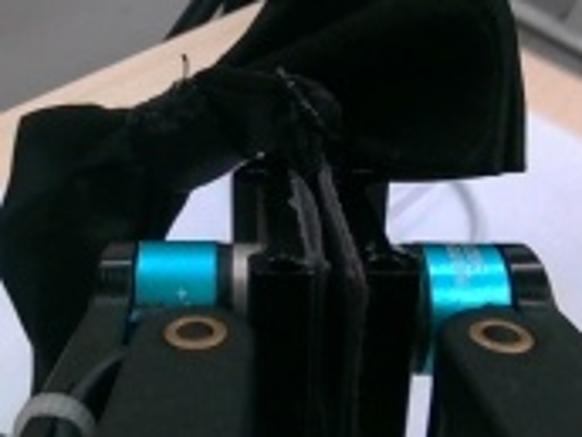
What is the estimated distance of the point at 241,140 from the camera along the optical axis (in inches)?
3.98

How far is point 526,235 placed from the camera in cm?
41.7

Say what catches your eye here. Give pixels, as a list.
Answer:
- black cloth (394, 15)

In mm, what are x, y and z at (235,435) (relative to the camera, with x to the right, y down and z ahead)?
(-4, 17, 58)

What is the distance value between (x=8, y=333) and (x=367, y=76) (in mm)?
250

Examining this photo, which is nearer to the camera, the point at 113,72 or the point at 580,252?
the point at 580,252

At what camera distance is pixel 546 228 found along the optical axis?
0.425 meters

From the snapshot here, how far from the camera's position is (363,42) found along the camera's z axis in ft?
0.326

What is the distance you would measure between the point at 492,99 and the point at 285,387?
0.151 feet

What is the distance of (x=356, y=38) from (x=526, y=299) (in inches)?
1.59

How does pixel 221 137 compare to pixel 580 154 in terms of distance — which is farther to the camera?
pixel 580 154

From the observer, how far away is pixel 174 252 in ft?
0.285

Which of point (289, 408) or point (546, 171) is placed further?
point (546, 171)

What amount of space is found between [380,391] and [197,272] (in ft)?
0.081

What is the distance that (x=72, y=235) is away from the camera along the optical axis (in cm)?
11.3

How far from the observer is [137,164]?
0.110 metres

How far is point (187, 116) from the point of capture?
0.343ft

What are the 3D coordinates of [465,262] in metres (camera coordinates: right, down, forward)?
(0.020, 0.005, 0.087)
